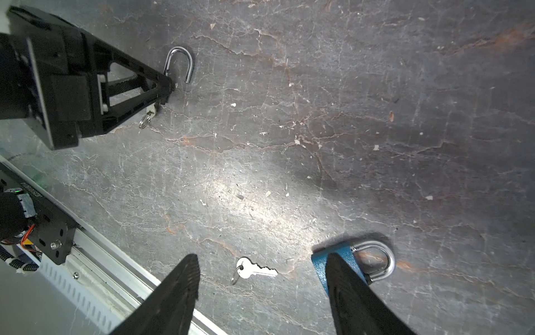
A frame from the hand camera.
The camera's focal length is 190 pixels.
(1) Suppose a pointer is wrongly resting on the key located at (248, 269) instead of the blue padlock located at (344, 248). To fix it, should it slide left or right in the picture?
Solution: Right
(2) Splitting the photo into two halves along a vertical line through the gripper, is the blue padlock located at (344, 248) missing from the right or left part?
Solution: Left
